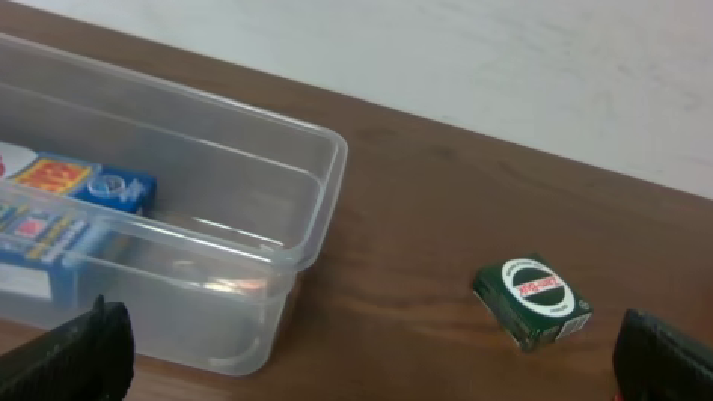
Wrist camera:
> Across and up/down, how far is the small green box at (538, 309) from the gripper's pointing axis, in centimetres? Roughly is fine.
Right: 11 centimeters; down: 16 centimeters.
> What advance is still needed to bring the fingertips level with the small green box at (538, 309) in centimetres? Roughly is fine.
~19 centimeters.
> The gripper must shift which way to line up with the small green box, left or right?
Right.
